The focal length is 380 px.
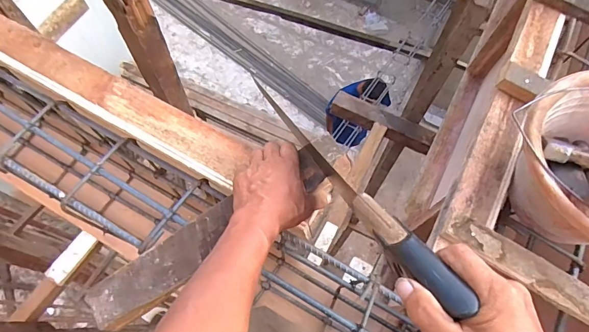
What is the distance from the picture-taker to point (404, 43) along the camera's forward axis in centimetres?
250.4

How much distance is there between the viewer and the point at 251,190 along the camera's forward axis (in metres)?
0.46

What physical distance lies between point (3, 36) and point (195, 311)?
65.1 cm

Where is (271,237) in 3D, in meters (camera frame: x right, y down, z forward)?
(-0.025, 0.077, 0.408)

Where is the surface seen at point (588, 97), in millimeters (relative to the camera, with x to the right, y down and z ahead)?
(417, -97, 534)

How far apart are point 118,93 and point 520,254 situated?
2.111 ft

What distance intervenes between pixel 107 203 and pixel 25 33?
16.52 inches

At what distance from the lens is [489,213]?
1.793 feet

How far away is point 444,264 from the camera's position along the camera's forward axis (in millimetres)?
297

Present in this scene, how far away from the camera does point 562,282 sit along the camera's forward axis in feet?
1.64

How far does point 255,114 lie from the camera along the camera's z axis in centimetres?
276.5

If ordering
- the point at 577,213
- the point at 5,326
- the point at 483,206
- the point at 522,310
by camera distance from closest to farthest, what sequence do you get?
the point at 522,310, the point at 577,213, the point at 483,206, the point at 5,326

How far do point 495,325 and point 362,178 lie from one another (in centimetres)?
78.5

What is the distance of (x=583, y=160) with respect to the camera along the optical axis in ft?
1.62

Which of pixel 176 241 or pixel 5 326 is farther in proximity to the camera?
pixel 5 326

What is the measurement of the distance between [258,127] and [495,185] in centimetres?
222.2

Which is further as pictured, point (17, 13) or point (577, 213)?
point (17, 13)

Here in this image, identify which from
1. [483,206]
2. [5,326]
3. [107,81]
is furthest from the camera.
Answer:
[5,326]

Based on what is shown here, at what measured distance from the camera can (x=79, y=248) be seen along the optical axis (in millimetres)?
923

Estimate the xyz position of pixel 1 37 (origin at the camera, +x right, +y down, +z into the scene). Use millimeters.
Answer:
(-503, -220, 646)

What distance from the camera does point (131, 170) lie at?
3.126 feet

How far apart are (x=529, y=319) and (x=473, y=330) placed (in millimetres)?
41

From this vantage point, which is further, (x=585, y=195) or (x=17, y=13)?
(x=17, y=13)
